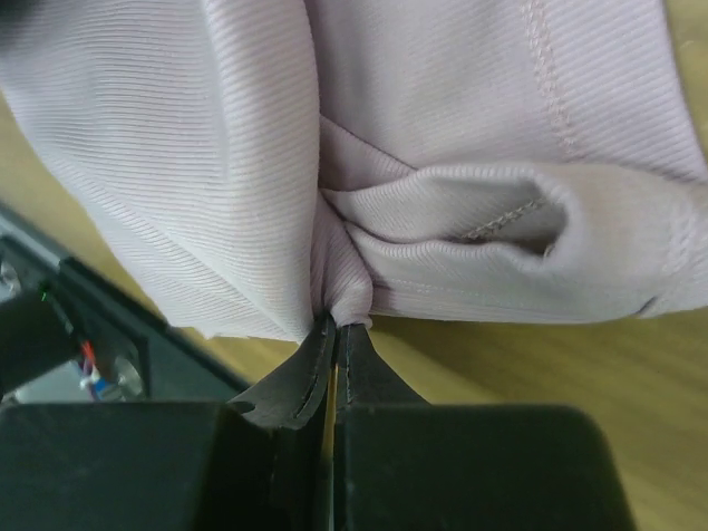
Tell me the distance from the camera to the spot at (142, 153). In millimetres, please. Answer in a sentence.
I'd say 130 millimetres.

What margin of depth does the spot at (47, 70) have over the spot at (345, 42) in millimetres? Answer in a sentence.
The spot at (47, 70) is farther by 22 millimetres.

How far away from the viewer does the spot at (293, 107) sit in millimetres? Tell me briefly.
Depth: 107 millimetres.

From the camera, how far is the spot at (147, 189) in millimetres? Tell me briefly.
Approximately 133 millimetres.

